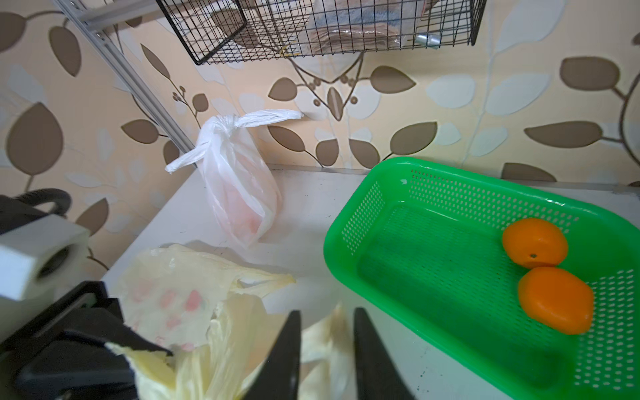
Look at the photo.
Input: Give me the side offset to the white bag at (x=243, y=193), measured from the fingertips. Roughly is fine.
Output: 172 mm left
Input: What's the sideways correction so the jaws line up with the green basket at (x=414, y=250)? Roughly is fine.
Output: 167 mm right
